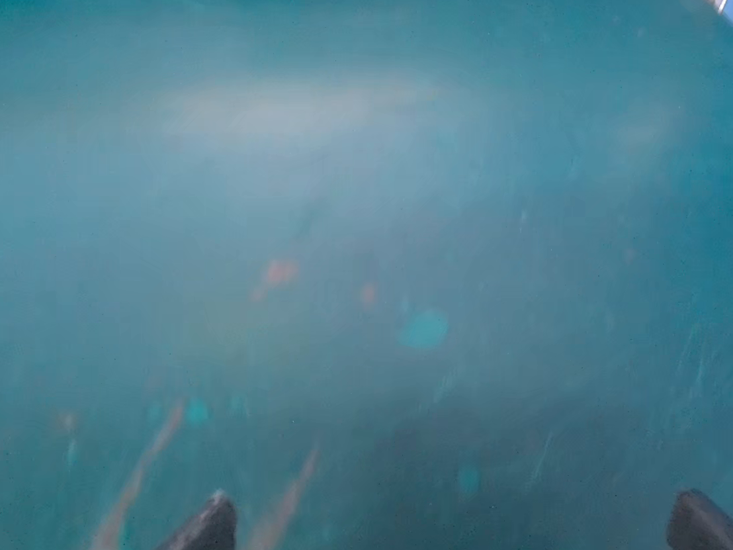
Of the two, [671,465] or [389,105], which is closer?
[671,465]

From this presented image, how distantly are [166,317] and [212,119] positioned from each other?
123mm

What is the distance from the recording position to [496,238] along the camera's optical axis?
19.5 centimetres

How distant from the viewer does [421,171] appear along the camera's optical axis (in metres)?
0.225

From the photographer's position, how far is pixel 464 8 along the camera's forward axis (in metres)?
0.319

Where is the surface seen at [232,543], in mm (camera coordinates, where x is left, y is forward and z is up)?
(26, 97, -51)

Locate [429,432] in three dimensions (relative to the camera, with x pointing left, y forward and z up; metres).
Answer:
(-0.023, 0.152, -0.051)

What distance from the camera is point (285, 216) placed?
21.8 cm

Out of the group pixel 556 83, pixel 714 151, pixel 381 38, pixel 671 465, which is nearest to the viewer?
pixel 671 465

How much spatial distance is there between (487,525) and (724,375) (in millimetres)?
103

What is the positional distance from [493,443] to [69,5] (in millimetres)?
416

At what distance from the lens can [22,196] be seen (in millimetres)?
246

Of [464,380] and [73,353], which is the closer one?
[464,380]

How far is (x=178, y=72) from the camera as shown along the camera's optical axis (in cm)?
30.0

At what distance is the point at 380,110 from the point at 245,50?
0.113 meters

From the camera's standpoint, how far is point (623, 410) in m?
0.146

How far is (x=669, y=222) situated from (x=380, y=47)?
20.8cm

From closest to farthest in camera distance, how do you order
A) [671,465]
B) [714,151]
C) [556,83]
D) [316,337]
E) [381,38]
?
1. [671,465]
2. [316,337]
3. [714,151]
4. [556,83]
5. [381,38]

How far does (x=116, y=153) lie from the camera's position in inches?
10.19

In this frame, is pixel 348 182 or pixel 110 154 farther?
pixel 110 154

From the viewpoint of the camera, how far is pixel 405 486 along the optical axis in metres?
0.144

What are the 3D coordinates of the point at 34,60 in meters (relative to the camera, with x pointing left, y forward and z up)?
(0.208, 0.323, 0.129)

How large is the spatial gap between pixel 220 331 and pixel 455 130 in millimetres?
152
